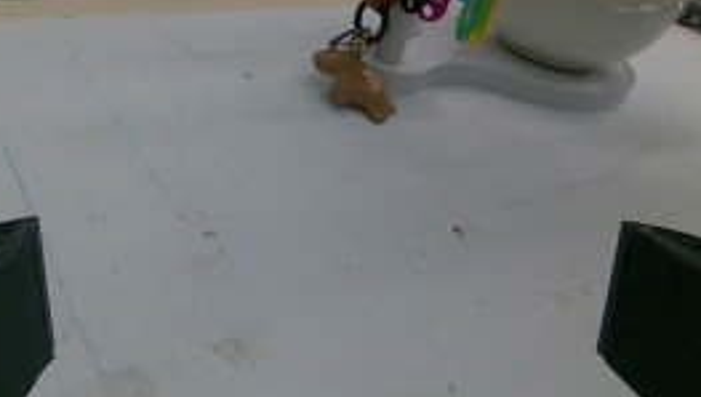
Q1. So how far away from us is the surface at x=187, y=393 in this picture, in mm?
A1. That's 171 millimeters.

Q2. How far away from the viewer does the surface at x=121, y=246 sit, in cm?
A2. The surface at x=121, y=246 sits about 20.9 centimeters away.

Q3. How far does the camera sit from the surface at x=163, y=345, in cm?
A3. It's roughly 18.2 centimeters from the lens.

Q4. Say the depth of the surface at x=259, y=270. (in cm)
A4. Maybe 22.0 centimeters.

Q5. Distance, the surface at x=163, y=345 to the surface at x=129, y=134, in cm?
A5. Approximately 12.3 centimeters.

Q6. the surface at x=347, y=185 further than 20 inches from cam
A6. no

